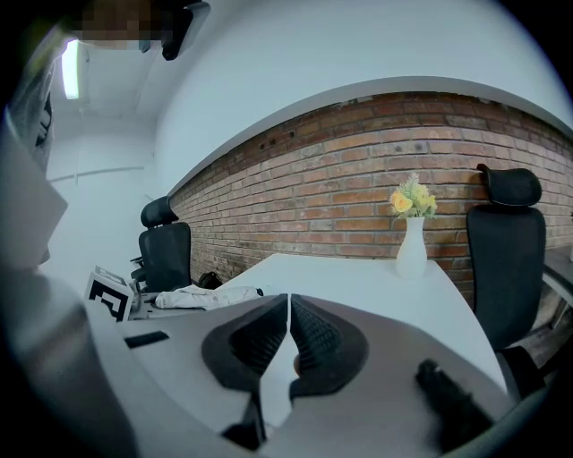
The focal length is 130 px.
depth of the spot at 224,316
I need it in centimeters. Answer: 6.9 centimeters
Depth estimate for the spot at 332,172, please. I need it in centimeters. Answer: 55.6 centimeters
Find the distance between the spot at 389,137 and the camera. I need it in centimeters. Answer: 40.5 centimeters
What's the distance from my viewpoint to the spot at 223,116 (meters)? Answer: 0.628 meters
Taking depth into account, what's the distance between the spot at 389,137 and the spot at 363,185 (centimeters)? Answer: 22.9 centimeters
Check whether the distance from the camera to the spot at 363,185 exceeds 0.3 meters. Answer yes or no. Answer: yes
